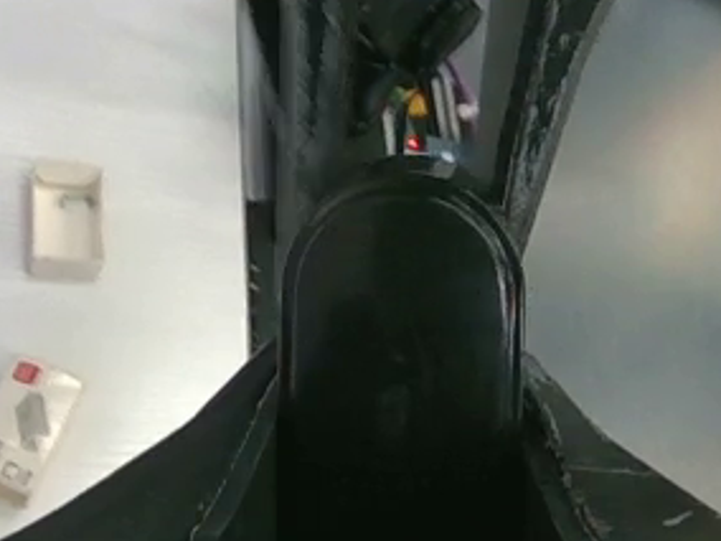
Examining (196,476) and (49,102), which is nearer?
(196,476)

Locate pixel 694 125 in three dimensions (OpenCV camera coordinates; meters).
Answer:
(0.243, -0.105, 0.709)

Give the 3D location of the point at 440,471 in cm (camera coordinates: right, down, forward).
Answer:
(0.9, 2.1, 10.6)

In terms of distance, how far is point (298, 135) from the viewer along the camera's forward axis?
129 millimetres

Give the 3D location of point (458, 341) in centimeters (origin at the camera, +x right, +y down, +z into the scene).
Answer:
(1.0, 0.7, 10.5)

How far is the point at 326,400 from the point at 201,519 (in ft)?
0.082

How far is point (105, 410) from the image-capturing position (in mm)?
419

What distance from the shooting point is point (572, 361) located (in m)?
0.545

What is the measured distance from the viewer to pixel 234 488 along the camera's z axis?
9.4cm

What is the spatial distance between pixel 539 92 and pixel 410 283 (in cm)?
3.6

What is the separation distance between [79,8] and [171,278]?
0.160 m

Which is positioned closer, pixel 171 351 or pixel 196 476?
pixel 196 476

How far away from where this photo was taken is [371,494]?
0.353ft

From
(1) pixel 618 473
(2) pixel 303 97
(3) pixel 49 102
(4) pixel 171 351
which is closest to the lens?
(1) pixel 618 473

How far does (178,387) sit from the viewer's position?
0.439 meters

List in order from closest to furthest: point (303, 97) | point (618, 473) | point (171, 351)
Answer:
1. point (618, 473)
2. point (303, 97)
3. point (171, 351)

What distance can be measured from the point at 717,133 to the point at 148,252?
0.450 m

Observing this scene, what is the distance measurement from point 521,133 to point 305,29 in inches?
1.21

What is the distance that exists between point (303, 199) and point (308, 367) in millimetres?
32

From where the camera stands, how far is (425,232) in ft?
0.349

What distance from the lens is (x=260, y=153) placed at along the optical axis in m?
0.520

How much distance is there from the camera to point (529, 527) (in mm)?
107
